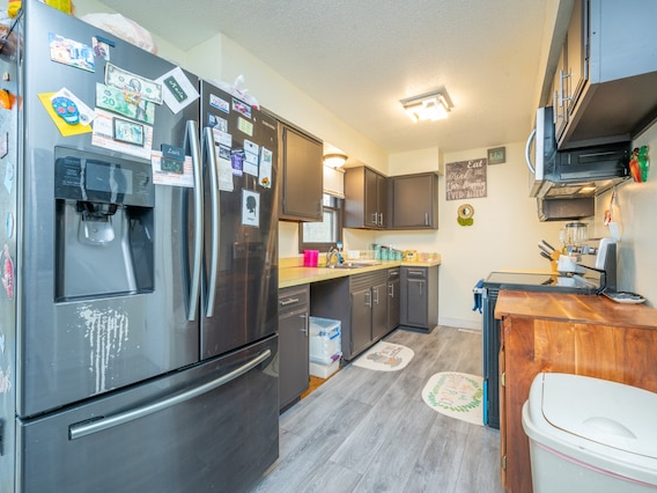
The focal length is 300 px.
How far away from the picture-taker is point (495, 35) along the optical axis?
1.88 meters

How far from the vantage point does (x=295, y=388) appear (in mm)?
2076

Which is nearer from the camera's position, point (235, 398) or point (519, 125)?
point (235, 398)

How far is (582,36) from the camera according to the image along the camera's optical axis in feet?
3.56

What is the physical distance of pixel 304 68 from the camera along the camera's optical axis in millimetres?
2300

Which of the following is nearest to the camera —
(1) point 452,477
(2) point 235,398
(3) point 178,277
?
(3) point 178,277

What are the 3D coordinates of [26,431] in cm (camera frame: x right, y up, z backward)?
(-77, -47, -78)

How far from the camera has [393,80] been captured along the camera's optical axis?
2.42 meters

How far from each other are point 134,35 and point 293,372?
1.92 metres

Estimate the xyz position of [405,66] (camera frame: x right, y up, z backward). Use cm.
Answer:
(58, 135, -224)

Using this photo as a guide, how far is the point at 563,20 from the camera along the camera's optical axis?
1.40 m

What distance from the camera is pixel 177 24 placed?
6.12ft

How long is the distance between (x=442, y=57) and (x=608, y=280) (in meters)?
1.77

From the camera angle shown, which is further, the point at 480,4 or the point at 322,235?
the point at 322,235

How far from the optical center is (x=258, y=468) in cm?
137

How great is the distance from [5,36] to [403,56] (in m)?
2.05

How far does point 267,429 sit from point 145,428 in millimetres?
607

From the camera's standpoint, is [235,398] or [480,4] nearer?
[235,398]

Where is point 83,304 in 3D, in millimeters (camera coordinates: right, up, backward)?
(-679, -162, -851)

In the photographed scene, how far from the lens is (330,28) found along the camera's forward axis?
6.11 feet

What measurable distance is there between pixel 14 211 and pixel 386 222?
3834mm

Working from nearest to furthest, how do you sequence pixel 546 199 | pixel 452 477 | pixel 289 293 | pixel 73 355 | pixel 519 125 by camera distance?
pixel 73 355 < pixel 452 477 < pixel 289 293 < pixel 546 199 < pixel 519 125

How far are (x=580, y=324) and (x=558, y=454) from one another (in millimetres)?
549
